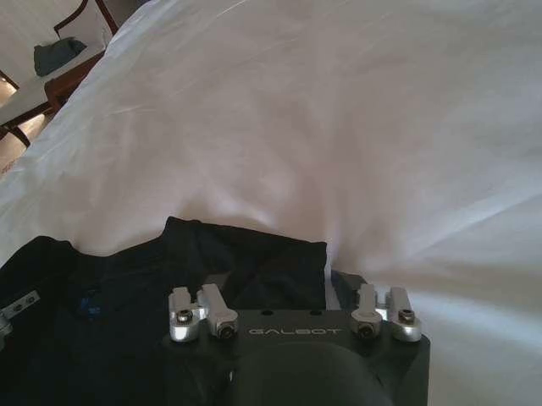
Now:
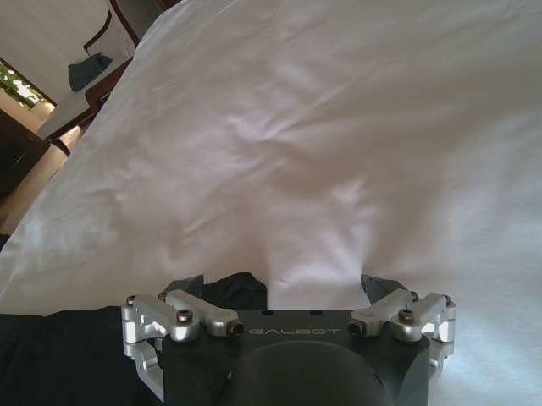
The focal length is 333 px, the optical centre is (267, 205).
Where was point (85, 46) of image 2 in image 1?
[56, 28]
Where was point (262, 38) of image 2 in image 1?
[293, 63]
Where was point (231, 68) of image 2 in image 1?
[243, 104]
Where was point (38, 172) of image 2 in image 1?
out of view
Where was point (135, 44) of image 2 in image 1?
[112, 33]
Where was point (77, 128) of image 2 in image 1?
[41, 116]
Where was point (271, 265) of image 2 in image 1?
out of view
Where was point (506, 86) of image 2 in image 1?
out of view
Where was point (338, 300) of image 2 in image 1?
out of view
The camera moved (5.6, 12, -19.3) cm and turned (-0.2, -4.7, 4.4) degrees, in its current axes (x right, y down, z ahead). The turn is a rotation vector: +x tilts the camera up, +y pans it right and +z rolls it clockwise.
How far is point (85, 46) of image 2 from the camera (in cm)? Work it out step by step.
Same point in image 1: (56, 28)
Lens distortion: small
With the camera's turn undone = (56, 28) rotated by (0.2, 4.7, -4.4) degrees = (80, 50)
Parallax in x = 80 - 85 = -5 px, too small to triangulate
Estimated depth ≈ 331.9 cm
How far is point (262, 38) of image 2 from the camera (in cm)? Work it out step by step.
Same point in image 1: (293, 63)
Lens distortion: small
With the camera's turn undone = (293, 63) rotated by (0.2, 4.7, -4.4) degrees = (310, 58)
Parallax in x = 310 - 262 = 48 px
Pixels from centre = 310 - 267 = 43 px
Depth = (focal length · move right - pixels from centre · move ahead) / parallax = (333 · 5.6 - 43 · (-19.3)) / 48 = (1864.8 - (-829.9)) / 48 = 2694.7 / 48 = 56.1 cm
